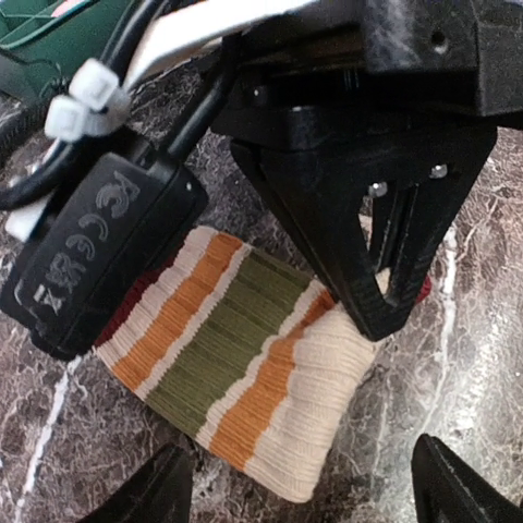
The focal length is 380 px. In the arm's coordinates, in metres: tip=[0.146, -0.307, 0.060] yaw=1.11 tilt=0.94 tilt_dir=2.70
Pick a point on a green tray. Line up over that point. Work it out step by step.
Green tray: pixel (21, 26)
Spot straight below the gripper: (303, 458)
Offset right in the picture: about -0.250 m
Offset up in the picture: about 0.308 m
Picture right, in the arm's axes = (cos(yaw), sin(yaw)) = (cos(1.11), sin(1.11)) = (0.445, 0.896)
Picture up, in the arm's axes = (-sin(yaw), cos(yaw)) = (-0.896, 0.445)
Move = offset right * picture right + offset up * picture up = -0.250 * (0.445, 0.896) + 0.308 * (-0.896, 0.445) = (-0.387, -0.087) m
New position = tip + move = (0.146, -0.307) + (-0.387, -0.087) = (-0.241, -0.394) m
Length of the move = sqrt((-0.387)^2 + (-0.087)^2) = 0.397 m
Lined up before the move (within 0.02 m)? 0.397 >= 0.02, so no
